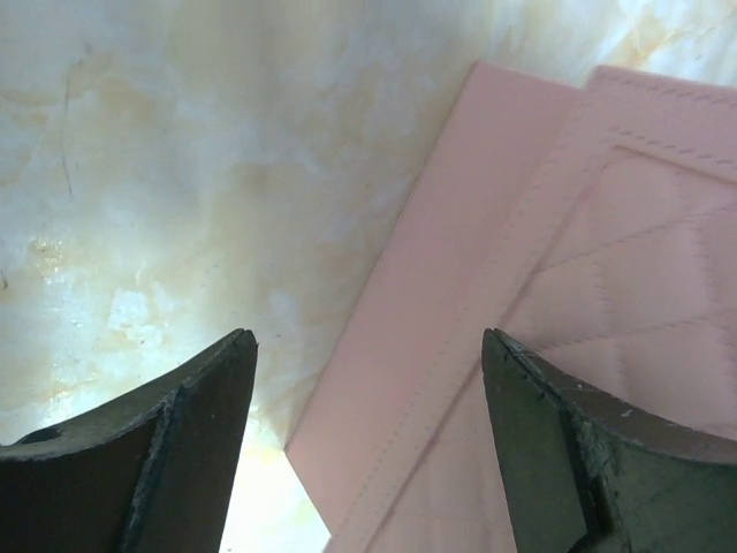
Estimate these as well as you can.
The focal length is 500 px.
the pink box seen at (677,266) camera range	0.121 m
further back: point (496,142) or point (344,308)	point (344,308)
distance point (559,217) to the pink box seen at (677,266)	0.038 m
viewer distance to point (142,183)	0.167 m
distance from camera to point (89,522)	0.062 m
nearer to lens (point (228,207) / point (559,217))	point (559,217)
